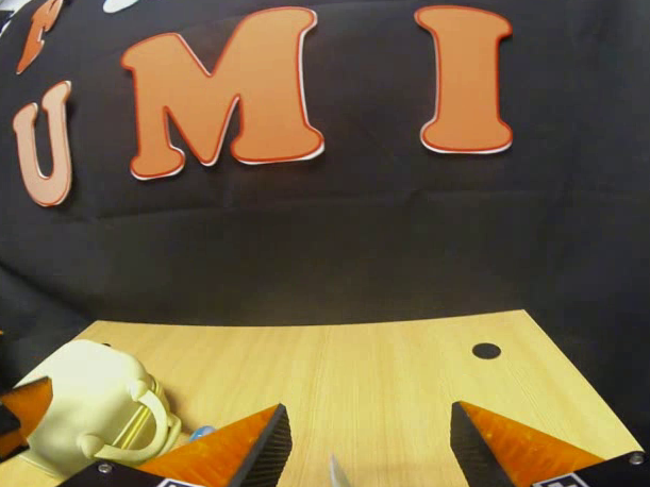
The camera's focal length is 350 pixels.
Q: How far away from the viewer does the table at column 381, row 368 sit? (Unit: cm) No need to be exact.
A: 52 centimeters.
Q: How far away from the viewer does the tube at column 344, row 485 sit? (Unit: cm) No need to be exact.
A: 30 centimeters.
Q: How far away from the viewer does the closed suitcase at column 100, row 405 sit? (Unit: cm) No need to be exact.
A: 29 centimeters.
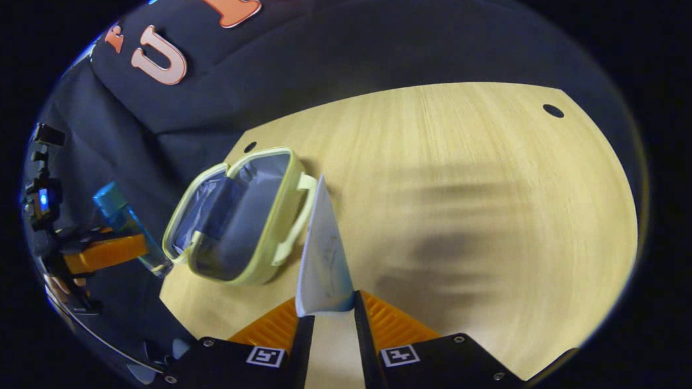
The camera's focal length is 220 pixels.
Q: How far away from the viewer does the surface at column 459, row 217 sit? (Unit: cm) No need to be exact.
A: 26 centimeters.
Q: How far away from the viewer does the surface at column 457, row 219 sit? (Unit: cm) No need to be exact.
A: 26 centimeters.
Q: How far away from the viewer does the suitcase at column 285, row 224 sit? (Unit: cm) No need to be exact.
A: 31 centimeters.
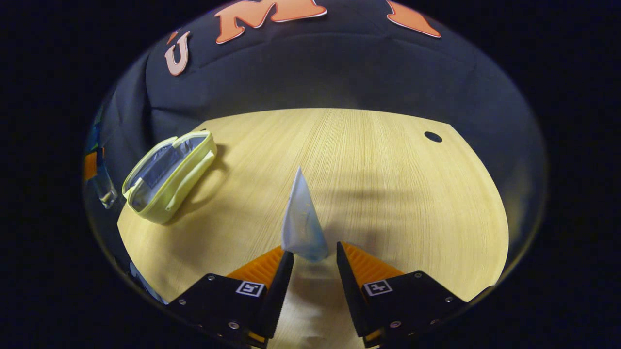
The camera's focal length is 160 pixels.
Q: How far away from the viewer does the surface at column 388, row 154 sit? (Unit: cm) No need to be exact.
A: 28 centimeters.
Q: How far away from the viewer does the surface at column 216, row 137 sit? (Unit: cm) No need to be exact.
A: 45 centimeters.
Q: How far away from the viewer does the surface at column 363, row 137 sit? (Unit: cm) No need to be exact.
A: 33 centimeters.
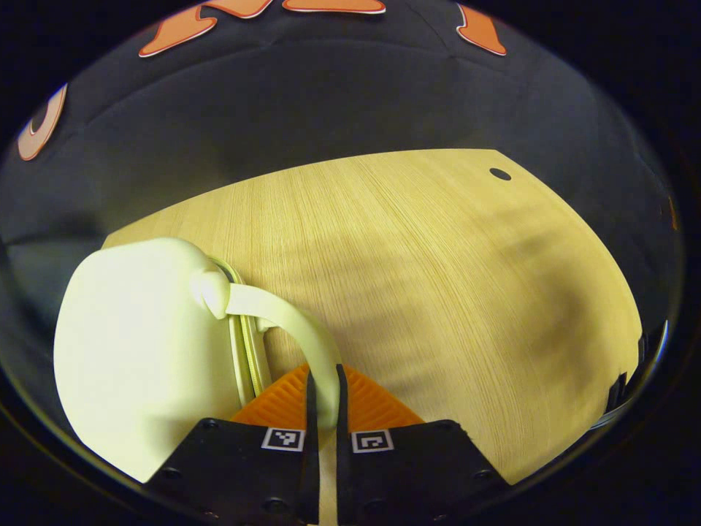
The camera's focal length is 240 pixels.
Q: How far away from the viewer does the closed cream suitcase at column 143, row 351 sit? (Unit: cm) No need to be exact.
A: 9 centimeters.
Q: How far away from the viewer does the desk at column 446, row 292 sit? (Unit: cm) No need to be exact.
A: 26 centimeters.
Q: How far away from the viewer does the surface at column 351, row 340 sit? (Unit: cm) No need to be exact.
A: 22 centimeters.
